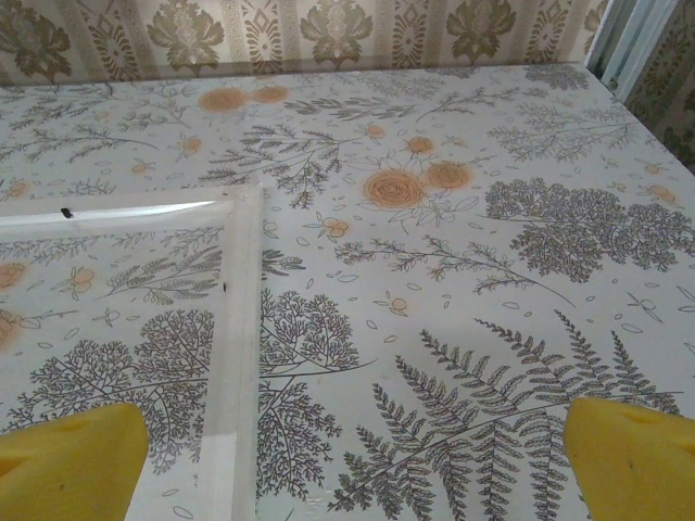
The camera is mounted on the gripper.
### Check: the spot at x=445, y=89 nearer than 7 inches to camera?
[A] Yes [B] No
[B] No

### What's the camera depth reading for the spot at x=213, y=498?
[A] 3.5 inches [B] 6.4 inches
[B] 6.4 inches

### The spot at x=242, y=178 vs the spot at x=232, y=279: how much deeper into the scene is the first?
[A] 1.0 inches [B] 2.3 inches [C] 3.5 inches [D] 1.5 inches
[B] 2.3 inches

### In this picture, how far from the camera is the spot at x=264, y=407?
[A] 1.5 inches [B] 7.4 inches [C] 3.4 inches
[B] 7.4 inches

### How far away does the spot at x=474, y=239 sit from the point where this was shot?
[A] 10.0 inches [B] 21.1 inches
[A] 10.0 inches

